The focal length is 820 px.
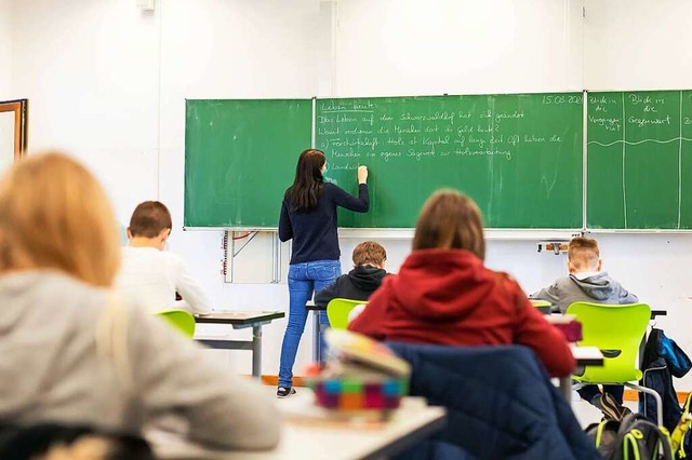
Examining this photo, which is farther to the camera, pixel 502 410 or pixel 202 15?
pixel 202 15

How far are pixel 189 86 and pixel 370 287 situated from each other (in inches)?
111

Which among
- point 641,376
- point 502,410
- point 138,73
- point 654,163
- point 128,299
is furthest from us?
point 138,73

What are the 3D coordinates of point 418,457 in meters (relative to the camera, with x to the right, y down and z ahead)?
(0.16, 0.51, 1.83)

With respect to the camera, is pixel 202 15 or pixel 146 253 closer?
pixel 146 253

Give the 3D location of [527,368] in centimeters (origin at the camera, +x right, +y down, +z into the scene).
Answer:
(39, 30, 176)

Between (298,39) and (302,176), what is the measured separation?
1.27 metres

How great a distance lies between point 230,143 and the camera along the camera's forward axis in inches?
233

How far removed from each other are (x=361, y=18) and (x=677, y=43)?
2.16 meters

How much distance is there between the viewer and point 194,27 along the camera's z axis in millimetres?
6219

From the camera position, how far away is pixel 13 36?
661cm

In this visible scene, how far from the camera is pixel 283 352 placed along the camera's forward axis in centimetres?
543

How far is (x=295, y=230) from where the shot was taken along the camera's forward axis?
17.7 feet

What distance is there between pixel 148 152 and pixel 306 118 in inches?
51.8

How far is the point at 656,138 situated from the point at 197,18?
11.2ft

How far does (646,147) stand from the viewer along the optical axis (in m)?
5.36

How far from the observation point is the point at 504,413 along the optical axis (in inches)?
69.3

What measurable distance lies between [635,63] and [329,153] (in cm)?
218

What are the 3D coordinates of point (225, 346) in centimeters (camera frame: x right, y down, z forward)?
(-57, 55, 388)

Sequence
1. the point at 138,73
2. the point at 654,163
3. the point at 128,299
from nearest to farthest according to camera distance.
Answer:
the point at 128,299 < the point at 654,163 < the point at 138,73

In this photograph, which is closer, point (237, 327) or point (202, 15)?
point (237, 327)

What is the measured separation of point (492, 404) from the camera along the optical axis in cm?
176

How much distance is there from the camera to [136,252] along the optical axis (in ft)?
10.9
